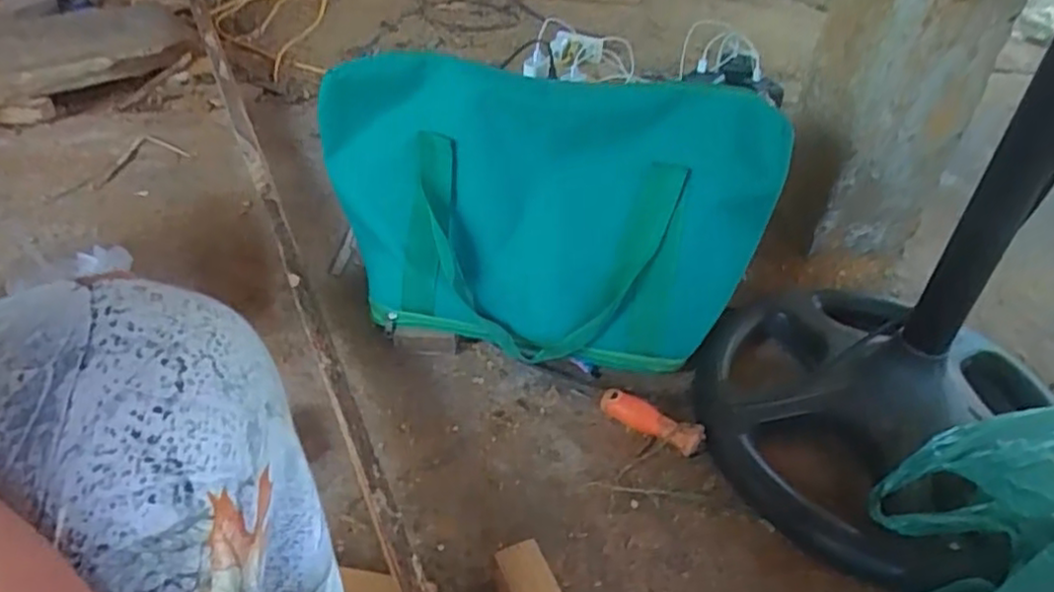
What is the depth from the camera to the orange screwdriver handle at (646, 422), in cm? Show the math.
Opposite edges: (601, 394), (700, 443)
Physical size across the view ~ 11.3 cm
Size in the image = sqrt((700 - 601)**2 + (443 - 394)**2) = 110 px
Focal length ~ 720 px
Depth = focal length * physical size / size in the image = 720 * 11.3 / 110 = 74.0 cm
